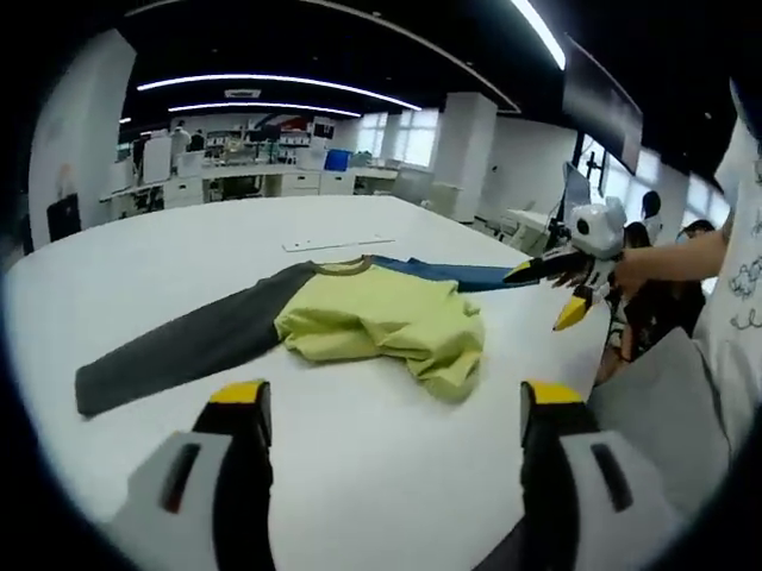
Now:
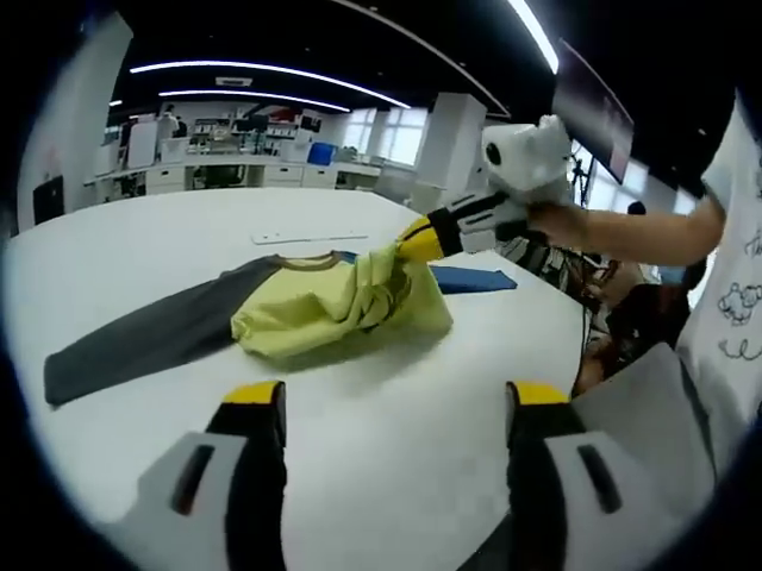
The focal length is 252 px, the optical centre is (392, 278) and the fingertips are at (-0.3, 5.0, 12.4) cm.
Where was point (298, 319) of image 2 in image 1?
[335, 321]
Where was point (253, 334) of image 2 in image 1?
[296, 336]
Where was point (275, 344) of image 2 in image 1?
[316, 346]
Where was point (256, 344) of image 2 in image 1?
[299, 345]
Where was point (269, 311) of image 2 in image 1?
[307, 315]
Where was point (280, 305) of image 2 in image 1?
[317, 309]
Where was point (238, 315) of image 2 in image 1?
[280, 318]
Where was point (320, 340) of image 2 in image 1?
[356, 342]
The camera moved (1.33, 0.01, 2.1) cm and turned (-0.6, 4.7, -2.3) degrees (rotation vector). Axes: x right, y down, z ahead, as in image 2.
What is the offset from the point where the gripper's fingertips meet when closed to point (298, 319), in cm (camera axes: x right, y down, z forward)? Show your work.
Match in image 1: (335, 321)
Lens distortion: too large to triangulate
Depth by eye ≈ 27.8 cm
Right of the camera ≈ -11.1 cm
Down from the camera ≈ 4.8 cm
From the fingertips = (right, down, depth) - fingertips = (-11.1, 4.8, 27.8) - (-0.3, 5.0, 12.4) = (-10.8, -0.2, 15.4) cm
Between the fingers? no
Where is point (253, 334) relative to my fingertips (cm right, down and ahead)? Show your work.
Match in image 1: (296, 336)
Lens distortion: too large to triangulate
Depth by eye ≈ 24.8 cm
Right of the camera ≈ -15.8 cm
Down from the camera ≈ 6.4 cm
From the fingertips = (right, down, depth) - fingertips = (-15.8, 6.4, 24.8) - (-0.3, 5.0, 12.4) = (-15.5, 1.4, 12.4) cm
Between the fingers? no
